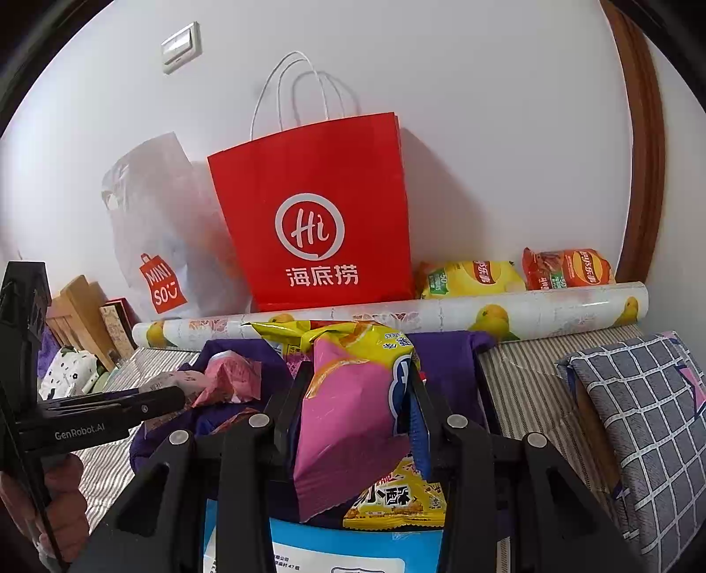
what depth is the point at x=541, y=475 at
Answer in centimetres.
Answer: about 4.7 centimetres
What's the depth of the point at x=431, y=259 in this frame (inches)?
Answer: about 16.8 inches
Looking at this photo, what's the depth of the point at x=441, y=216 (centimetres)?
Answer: about 39.0 centimetres
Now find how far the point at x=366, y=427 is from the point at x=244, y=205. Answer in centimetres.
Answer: about 29.8 centimetres
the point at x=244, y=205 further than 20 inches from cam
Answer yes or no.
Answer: no
